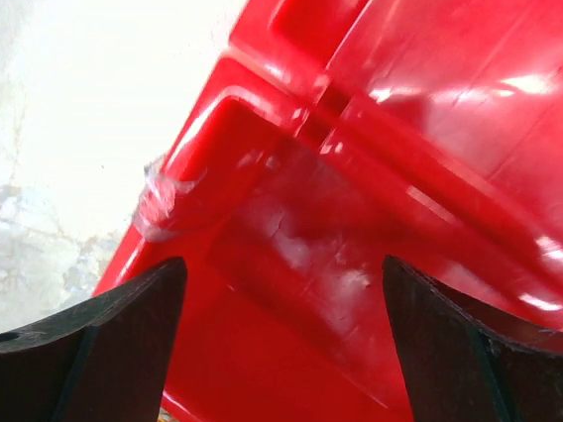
Depth to the bin at (283,362), please. I need it in centimetres. -> 19.1 cm
what's the gap in depth from point (463,310) to point (442,63)
I need it in centimetres. -> 7.5 cm
Find the depth of point (82,392). I need it in centimetres. -> 7.4 cm
what is distance of point (298,293) to the camera
I need it in centimetres. -> 20.3 cm
Distance of point (164,226) from the lens, in centimetres? -> 13.0 cm
Tell me the distance between the bin at (283,362) and point (122,106). I need it in centimetres. -> 15.9 cm
What is the distance between the camera and point (2,57), in centimetres? -> 22.7 cm
